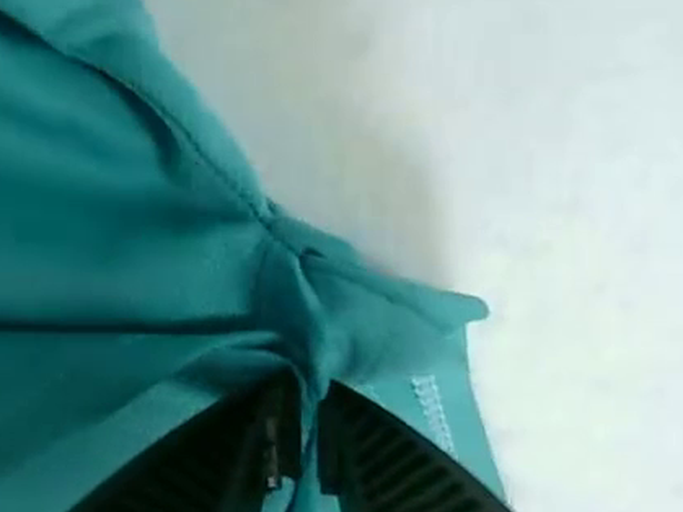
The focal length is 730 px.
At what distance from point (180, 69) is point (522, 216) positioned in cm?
7.8

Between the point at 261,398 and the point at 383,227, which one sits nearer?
the point at 261,398

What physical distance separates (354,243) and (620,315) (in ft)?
0.208

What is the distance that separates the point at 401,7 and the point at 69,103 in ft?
0.222

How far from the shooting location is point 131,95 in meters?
0.142

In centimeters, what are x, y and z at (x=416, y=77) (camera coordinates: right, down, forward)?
(1.5, -3.7, 15.4)

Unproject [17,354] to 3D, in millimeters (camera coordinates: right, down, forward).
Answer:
(-64, 20, 146)

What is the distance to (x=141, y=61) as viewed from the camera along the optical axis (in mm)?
140

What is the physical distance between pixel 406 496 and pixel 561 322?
7.8 cm

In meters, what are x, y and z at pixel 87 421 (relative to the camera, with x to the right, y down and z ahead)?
(-0.052, 0.034, 0.148)

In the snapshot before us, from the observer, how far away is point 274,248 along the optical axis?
0.148 m

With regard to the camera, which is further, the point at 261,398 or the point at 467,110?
the point at 467,110

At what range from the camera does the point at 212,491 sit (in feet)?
0.332

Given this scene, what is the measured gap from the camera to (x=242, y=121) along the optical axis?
15.1 centimetres

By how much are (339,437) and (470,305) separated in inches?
2.12

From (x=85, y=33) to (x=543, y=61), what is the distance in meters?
0.091

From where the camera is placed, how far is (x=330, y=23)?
0.492ft

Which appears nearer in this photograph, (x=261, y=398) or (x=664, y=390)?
(x=261, y=398)

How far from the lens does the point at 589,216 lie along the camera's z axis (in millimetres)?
162

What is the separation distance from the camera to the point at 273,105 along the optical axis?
0.152m

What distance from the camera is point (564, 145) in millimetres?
159
